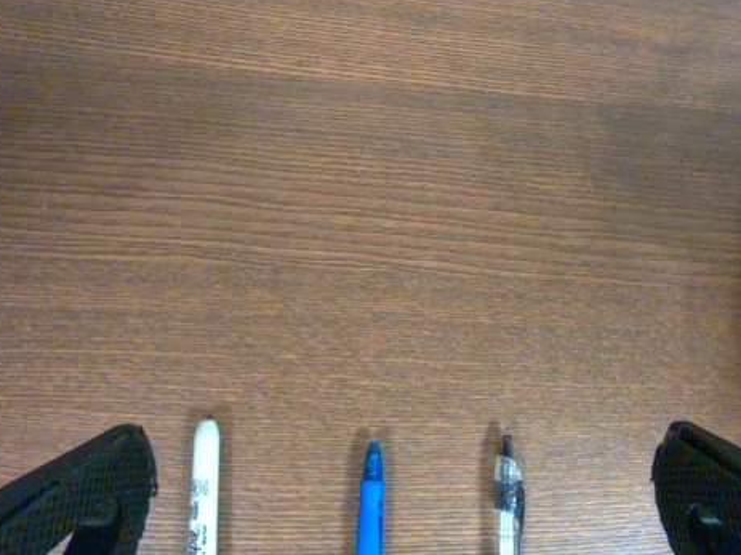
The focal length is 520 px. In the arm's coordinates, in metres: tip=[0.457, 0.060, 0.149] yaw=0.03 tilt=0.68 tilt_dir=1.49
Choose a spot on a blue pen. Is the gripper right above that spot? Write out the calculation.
Blue pen: pixel (373, 485)
Going straight down, the gripper lands at: (381, 410)
Error right in the picture ≈ -0.003 m
Error up in the picture ≈ -0.032 m
Picture right, in the arm's axes = (cos(yaw), sin(yaw)) = (cos(0.03), sin(0.03)) = (1.000, 0.030)
Picture up, in the arm's axes = (-sin(yaw), cos(yaw)) = (-0.030, 1.000)
Move = error right × picture right + error up × picture up = -0.003 × (1.000, 0.030) + (-0.032) × (-0.030, 1.000) = (-0.002, -0.032) m
Goal = tip + move = (0.457, 0.060) + (-0.002, -0.032) = (0.455, 0.028) m
Length of the move = √((-0.002)² + (-0.032)²) = 0.032 m
Lined up (within 0.02 m)? 0.032 ≥ 0.02, so no
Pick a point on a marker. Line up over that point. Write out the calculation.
Marker: pixel (207, 434)
Going straight down, the gripper lands at: (381, 410)
Error right in the picture ≈ -0.077 m
Error up in the picture ≈ -0.011 m
Picture right, in the arm's axes = (cos(yaw), sin(yaw)) = (cos(0.03), sin(0.03)) = (1.000, 0.030)
Picture up, in the arm's axes = (-sin(yaw), cos(yaw)) = (-0.030, 1.000)
Move = error right × picture right + error up × picture up = -0.077 × (1.000, 0.030) + (-0.011) × (-0.030, 1.000) = (-0.077, -0.013) m
Goal = tip + move = (0.457, 0.060) + (-0.077, -0.013) = (0.380, 0.047) m
Length of the move = √((-0.077)² + (-0.013)²) = 0.078 m
Already lined up (within 0.02 m)? 0.078 ≥ 0.02, so no
